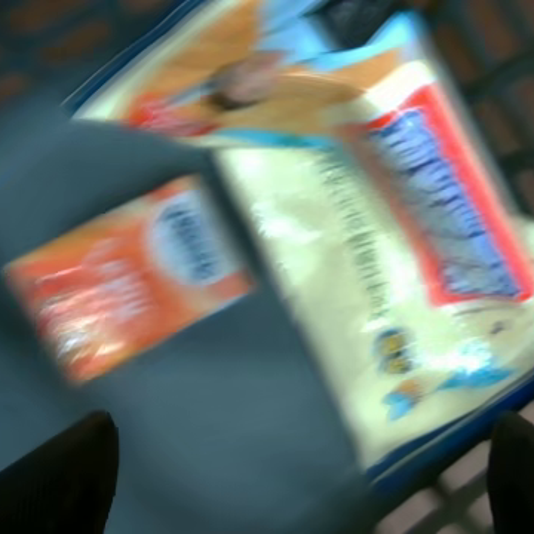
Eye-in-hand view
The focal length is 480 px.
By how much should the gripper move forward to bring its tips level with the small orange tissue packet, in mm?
92
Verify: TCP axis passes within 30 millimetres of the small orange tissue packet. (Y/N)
N
